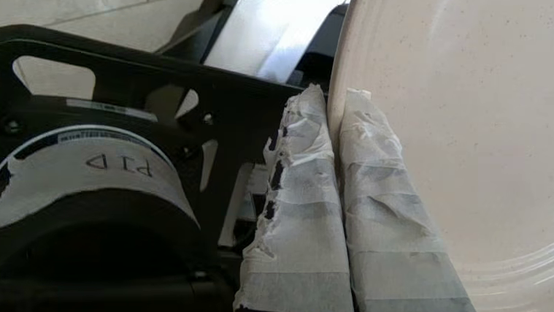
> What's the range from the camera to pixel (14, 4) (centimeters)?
Pixel (14, 4) sits about 61.2 centimeters away.
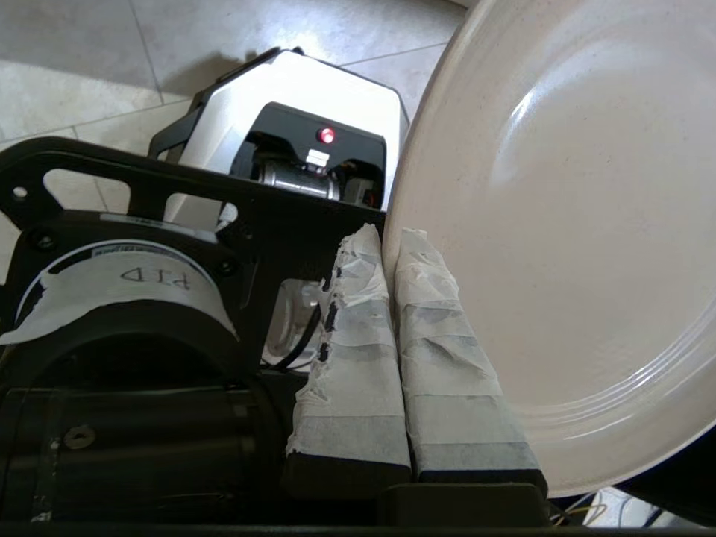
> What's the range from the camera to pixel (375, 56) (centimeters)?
Pixel (375, 56) sits about 115.3 centimeters away.
